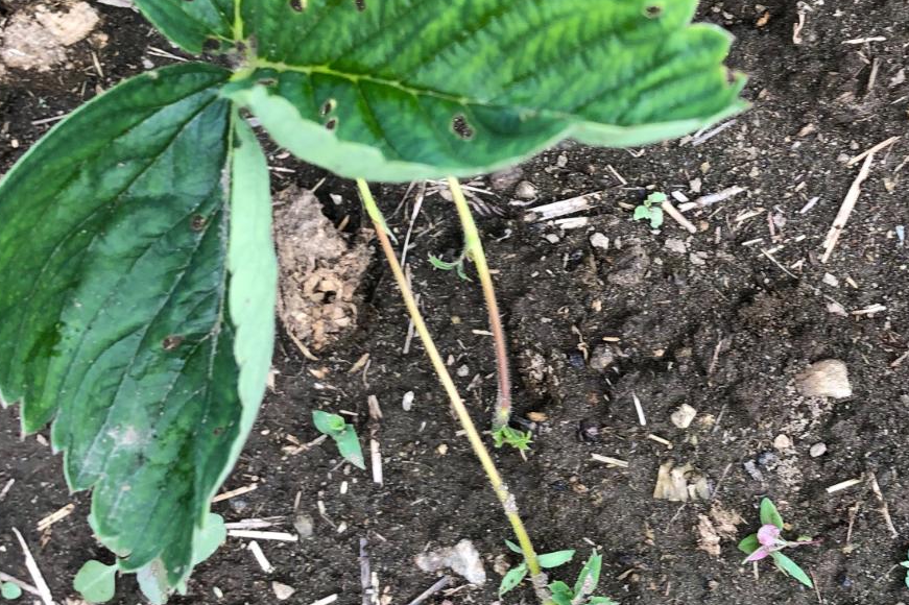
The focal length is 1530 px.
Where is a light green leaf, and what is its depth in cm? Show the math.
Location: (134, 304)
Endpoints: (134, 78), (134, 570)
Size in pixels = 570 - 78 = 492 px
Actual size ≈ 6.7 cm
Depth = focal length × actual size / size in pixels = 1530 × 6.7 / 492 = 20.8 cm
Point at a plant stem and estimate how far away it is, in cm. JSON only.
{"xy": [456, 401], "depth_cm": 27.5}
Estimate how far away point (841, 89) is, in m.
0.292
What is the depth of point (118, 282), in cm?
21.1
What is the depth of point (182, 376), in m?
0.210
